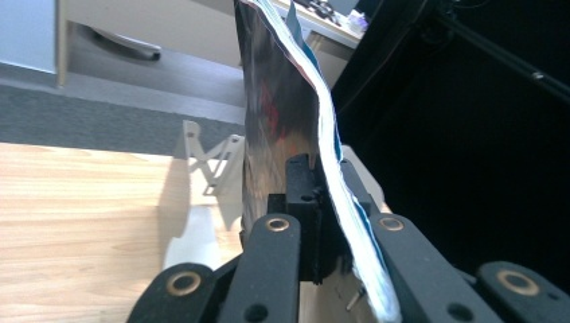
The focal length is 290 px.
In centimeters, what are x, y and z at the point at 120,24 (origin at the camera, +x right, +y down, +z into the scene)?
(-74.4, -61.6, 130.4)

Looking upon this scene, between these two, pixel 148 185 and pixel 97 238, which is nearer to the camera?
pixel 97 238

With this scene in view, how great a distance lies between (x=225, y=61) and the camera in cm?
160.8

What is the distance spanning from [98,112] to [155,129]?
0.258 m

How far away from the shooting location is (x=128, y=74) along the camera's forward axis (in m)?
1.686

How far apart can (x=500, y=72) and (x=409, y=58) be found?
0.438 metres

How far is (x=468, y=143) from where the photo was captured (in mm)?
1302

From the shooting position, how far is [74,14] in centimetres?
121.4

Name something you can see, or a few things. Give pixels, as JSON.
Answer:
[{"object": "curved glossy pages", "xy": [282, 88]}]

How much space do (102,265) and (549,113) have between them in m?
1.457

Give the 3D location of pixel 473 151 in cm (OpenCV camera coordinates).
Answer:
(83.2, -4.5, 128.0)

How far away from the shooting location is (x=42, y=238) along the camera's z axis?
352 millimetres

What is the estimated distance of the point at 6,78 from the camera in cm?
126.6

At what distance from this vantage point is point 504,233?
1.145 metres

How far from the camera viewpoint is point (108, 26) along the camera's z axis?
1291 mm

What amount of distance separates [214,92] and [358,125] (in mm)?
990

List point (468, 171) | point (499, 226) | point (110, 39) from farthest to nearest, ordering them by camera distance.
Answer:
point (110, 39)
point (468, 171)
point (499, 226)

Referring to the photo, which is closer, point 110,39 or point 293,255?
point 293,255
